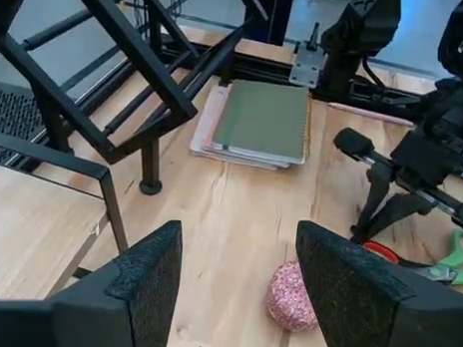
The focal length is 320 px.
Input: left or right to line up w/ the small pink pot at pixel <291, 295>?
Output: right
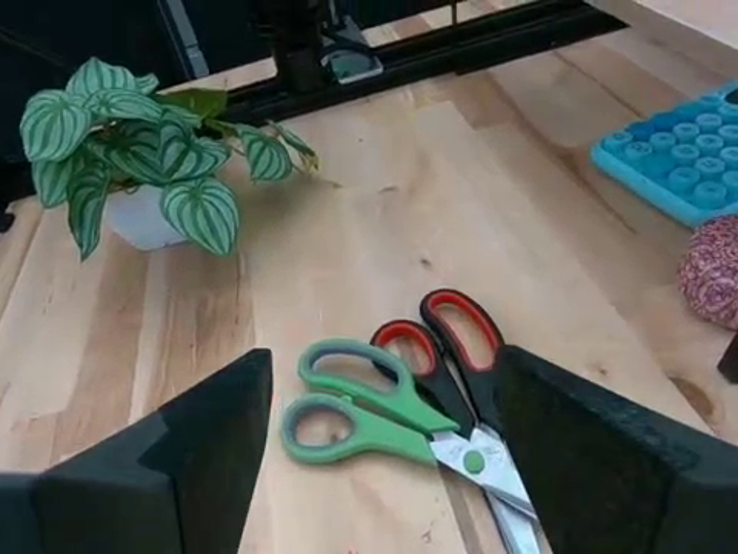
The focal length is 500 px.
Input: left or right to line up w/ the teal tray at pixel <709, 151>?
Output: right
